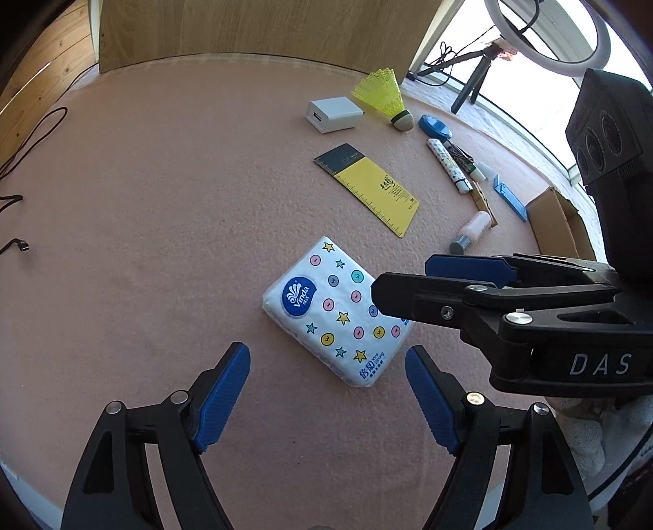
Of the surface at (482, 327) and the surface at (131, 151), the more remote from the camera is the surface at (131, 151).
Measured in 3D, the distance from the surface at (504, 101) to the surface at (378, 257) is 723 millimetres.
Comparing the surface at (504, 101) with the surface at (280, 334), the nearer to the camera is the surface at (280, 334).
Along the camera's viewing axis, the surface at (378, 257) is 183 millimetres out.
